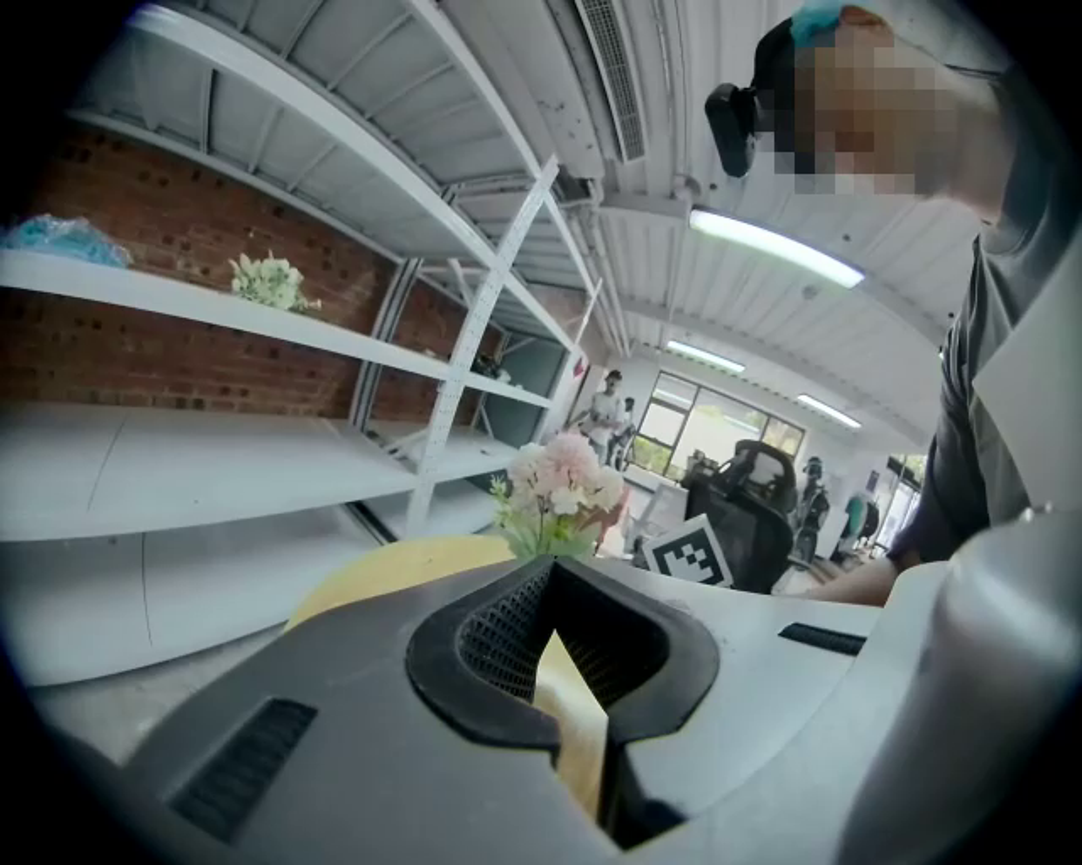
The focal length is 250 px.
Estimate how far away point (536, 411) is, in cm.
189.8
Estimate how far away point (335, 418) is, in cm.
107.4
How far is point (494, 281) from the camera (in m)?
0.835
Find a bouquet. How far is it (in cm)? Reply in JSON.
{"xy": [558, 490], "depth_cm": 25.1}
